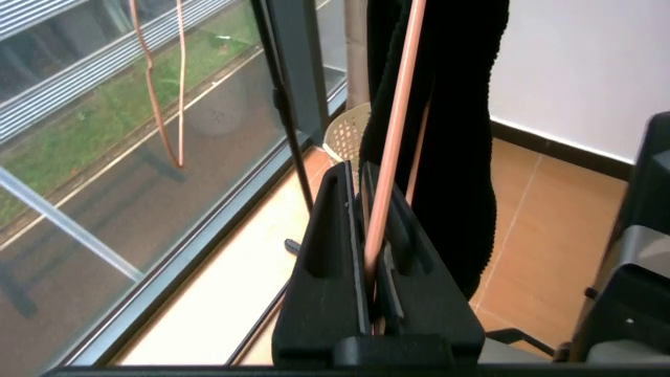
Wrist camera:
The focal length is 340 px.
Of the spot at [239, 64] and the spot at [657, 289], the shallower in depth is the spot at [657, 289].
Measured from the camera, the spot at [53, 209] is 90.3cm away.
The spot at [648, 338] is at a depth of 31.7cm.
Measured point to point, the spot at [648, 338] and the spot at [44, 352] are 143.7cm apart.
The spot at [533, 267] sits 122.8cm from the camera.
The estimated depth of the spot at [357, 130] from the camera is 143.0cm.
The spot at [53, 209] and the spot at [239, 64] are 73.6cm apart.
